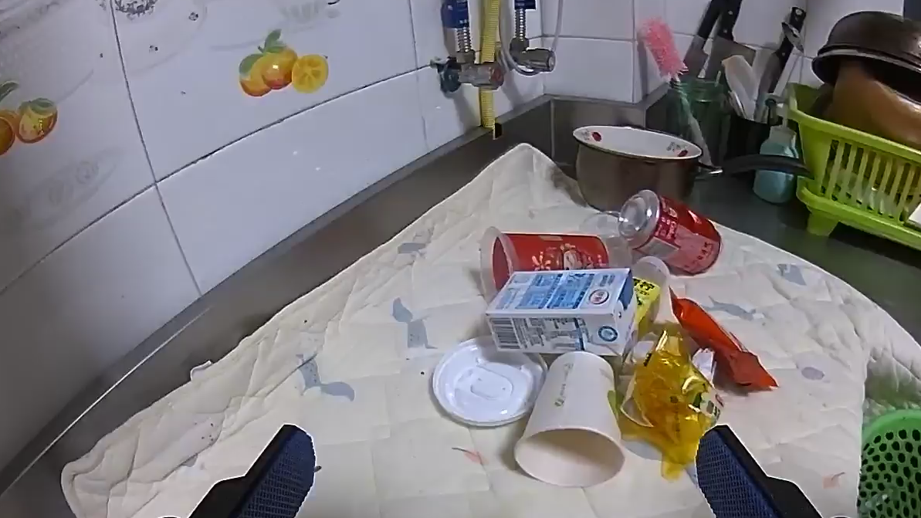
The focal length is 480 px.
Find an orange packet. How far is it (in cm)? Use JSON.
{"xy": [726, 342], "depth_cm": 34.8}
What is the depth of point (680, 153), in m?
0.653
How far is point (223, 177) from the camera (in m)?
0.340
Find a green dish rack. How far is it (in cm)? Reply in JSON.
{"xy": [895, 184], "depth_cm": 47.8}
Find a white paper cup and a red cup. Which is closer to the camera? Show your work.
White paper cup: at (575, 427), depth: about 29.3 cm
Red cup: at (548, 257), depth: about 44.8 cm
Compare the depths: 29.3 < 44.8
Closer to the camera: white paper cup
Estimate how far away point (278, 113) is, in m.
0.369
